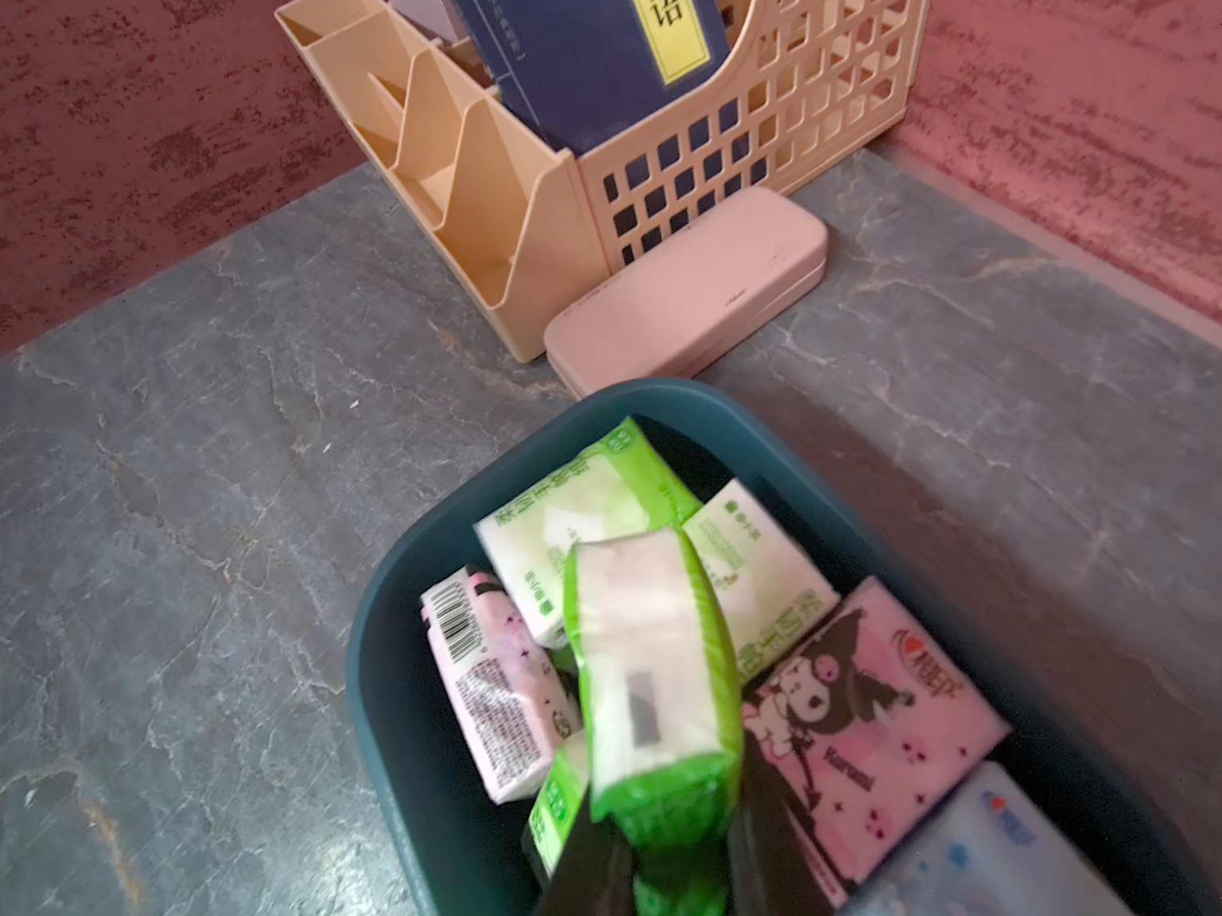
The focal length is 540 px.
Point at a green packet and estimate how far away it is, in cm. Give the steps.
Pixel: (615, 494)
Edge pixels: (509, 593), (667, 464)
Apparent span = sqrt((667 - 509)^2 + (593 - 464)^2) = 204 px
Physical span ≈ 7.1 cm
Distance from the camera = focal length * physical span / apparent span = 540 * 7.1 / 204 = 18.8 cm
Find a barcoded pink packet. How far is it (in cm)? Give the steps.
Pixel: (518, 715)
Edge pixels: (458, 571), (543, 777)
Apparent span = sqrt((543 - 458)^2 + (777 - 571)^2) = 223 px
Physical span ≈ 7.3 cm
Distance from the camera = focal length * physical span / apparent span = 540 * 7.3 / 223 = 17.7 cm
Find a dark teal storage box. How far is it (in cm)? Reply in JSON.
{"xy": [459, 836], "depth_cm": 16.7}
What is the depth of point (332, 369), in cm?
34.2
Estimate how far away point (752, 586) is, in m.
0.179
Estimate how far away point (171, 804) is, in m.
0.229
